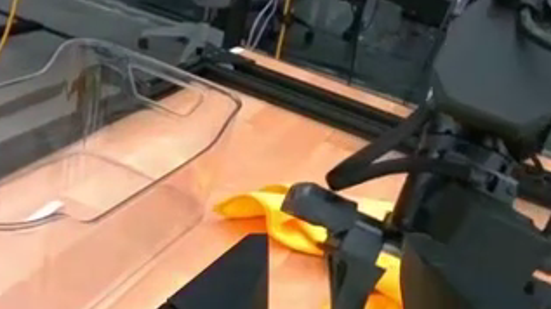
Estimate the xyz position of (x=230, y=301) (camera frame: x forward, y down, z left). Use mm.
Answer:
(76, 20, 6)

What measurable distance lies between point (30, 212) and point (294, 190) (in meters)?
0.237

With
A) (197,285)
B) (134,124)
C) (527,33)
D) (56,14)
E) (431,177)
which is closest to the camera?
(197,285)

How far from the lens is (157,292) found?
0.399 m

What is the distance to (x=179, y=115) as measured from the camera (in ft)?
1.777

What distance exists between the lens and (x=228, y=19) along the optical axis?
2485 millimetres

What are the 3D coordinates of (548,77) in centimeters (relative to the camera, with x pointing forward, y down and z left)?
(25.8, -3.6, -12.6)

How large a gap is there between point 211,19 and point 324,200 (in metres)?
3.251

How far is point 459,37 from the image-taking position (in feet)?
0.889

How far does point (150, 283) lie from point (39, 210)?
0.386ft

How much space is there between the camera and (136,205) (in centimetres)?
36.6

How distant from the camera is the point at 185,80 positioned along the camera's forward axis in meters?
0.496

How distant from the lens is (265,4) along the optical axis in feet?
8.523

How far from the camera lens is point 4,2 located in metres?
3.409

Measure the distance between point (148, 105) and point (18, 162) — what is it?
0.421 ft

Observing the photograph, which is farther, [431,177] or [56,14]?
[56,14]

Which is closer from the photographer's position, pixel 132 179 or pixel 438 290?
pixel 438 290

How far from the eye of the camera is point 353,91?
2.934 ft

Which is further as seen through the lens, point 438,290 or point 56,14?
point 56,14

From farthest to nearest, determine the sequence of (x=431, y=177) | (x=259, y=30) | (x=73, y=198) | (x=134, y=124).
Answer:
(x=259, y=30)
(x=134, y=124)
(x=73, y=198)
(x=431, y=177)

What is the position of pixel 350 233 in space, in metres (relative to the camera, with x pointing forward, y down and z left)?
(0.306, 0.043, -0.041)

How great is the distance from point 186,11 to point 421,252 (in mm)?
3644

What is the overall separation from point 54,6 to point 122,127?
337.0cm
